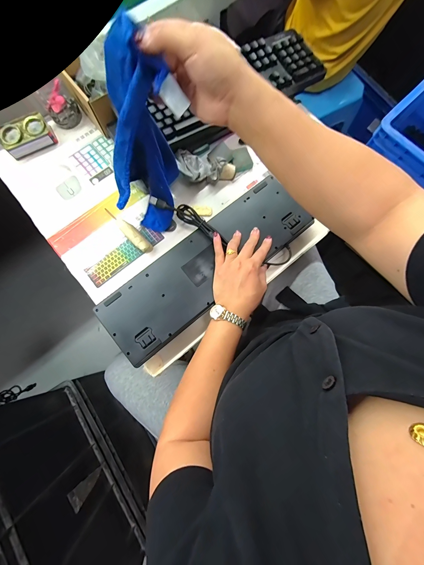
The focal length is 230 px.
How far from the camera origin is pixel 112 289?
1.486ft

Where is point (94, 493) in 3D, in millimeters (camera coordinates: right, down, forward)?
(-305, 549, 584)

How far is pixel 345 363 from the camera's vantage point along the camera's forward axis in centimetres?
18.2

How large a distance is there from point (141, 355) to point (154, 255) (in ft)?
0.640

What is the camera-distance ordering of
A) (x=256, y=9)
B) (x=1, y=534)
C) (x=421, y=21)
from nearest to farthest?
(x=1, y=534)
(x=421, y=21)
(x=256, y=9)

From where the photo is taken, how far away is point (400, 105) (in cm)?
51.2

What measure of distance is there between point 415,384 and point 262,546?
13.3cm

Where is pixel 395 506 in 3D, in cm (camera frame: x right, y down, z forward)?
(9.7, 11.8, 11.9)

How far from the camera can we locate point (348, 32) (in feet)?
2.043

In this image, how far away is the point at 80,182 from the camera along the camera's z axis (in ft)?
1.638

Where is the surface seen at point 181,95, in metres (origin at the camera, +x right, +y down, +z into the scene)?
(-0.037, -0.221, 0.280)

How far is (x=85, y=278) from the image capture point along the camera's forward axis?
456 mm

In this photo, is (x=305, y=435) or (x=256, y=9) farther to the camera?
(x=256, y=9)

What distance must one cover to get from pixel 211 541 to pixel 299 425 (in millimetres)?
94

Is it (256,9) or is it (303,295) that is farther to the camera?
(256,9)

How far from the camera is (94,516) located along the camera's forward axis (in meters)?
0.542

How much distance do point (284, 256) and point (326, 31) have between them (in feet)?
2.202

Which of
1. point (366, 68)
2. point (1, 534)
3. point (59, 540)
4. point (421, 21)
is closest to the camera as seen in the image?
point (1, 534)

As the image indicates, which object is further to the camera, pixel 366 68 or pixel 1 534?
pixel 366 68

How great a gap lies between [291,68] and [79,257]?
1.909ft

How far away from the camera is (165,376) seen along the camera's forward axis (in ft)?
1.848

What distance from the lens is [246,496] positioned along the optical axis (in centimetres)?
14.7

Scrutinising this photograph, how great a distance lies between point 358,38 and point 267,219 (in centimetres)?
64.3
